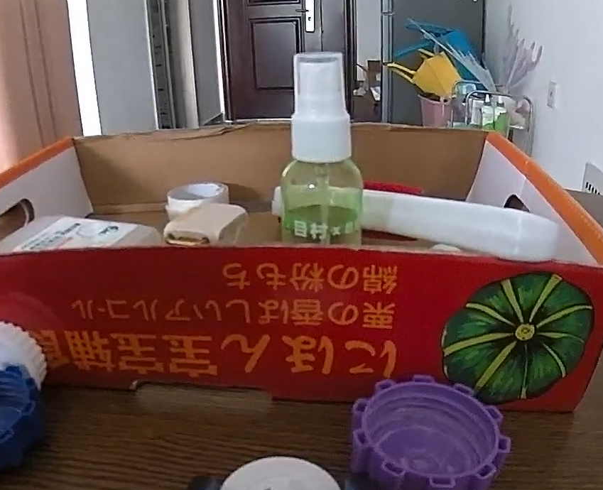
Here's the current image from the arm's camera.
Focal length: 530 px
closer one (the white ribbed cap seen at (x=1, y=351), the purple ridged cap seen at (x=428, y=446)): purple ridged cap
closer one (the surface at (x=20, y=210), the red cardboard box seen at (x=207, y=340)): red cardboard box seen at (x=207, y=340)
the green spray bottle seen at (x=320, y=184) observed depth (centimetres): 20.1
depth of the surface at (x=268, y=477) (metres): 0.137
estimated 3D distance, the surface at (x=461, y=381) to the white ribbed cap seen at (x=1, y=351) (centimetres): 19.0
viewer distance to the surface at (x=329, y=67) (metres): 0.191
